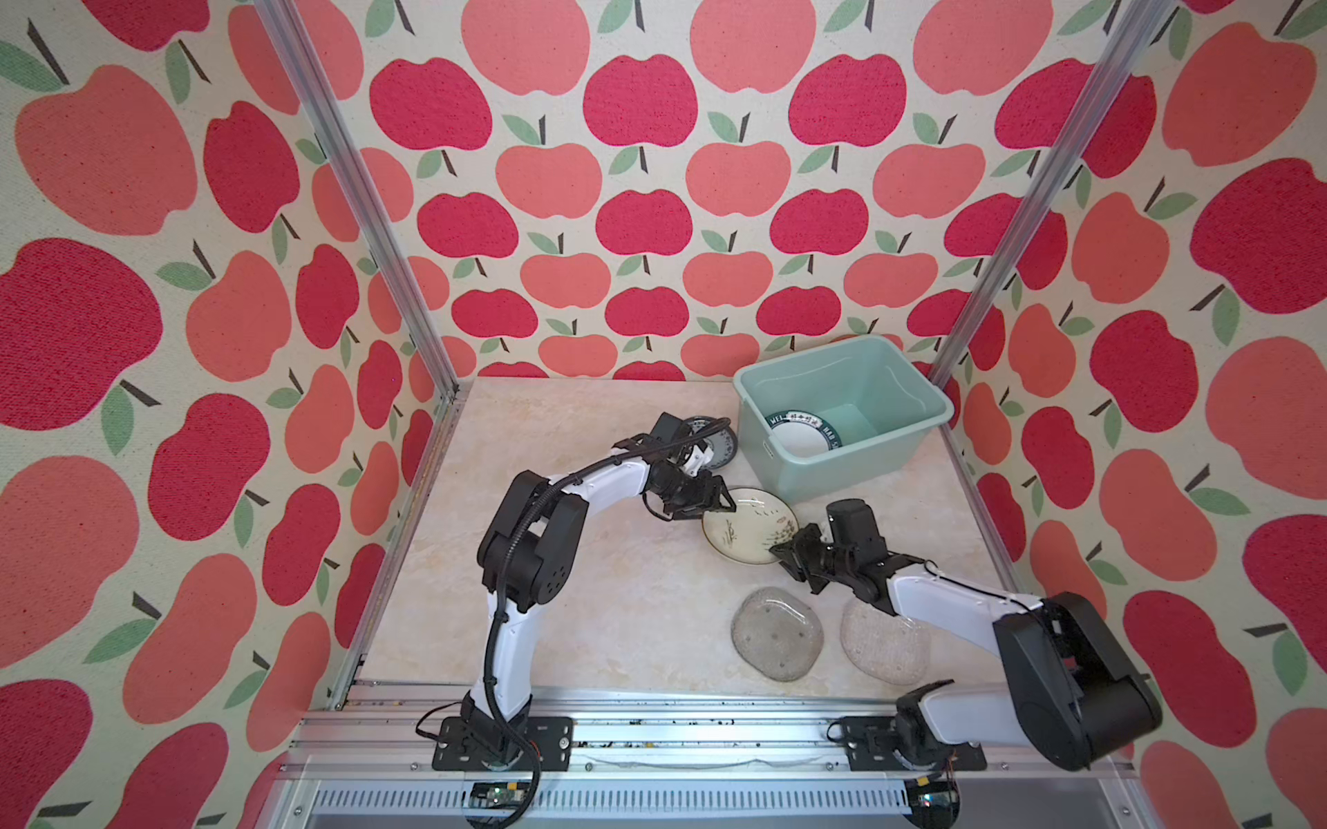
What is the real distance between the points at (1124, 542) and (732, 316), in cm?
77.7
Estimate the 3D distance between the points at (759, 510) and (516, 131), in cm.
79.3
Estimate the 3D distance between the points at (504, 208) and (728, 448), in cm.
65.2
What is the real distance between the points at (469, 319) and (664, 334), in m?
0.436
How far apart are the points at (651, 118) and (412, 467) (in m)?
0.859
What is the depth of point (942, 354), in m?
1.183
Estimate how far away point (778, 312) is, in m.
1.123
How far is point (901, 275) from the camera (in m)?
1.050
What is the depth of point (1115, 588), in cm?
76.0
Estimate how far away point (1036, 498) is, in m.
0.922
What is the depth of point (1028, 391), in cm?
95.7
